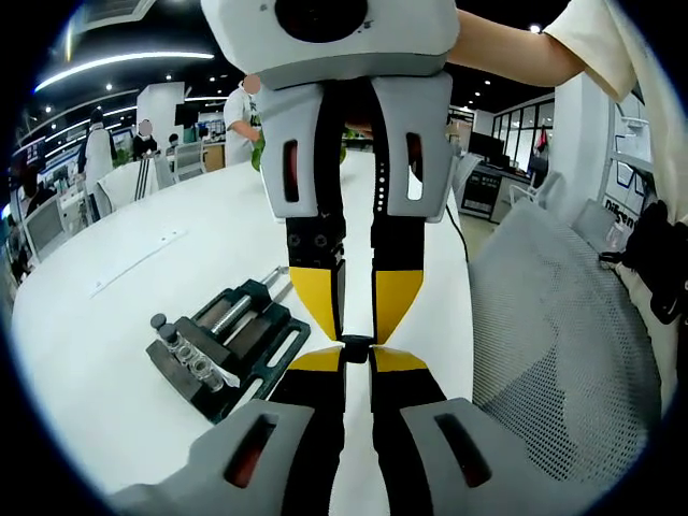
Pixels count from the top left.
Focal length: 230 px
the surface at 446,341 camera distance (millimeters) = 235
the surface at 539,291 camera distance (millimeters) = 196
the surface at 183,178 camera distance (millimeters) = 2014
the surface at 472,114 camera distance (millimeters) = 4711
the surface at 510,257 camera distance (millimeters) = 279
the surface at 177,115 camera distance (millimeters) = 2086
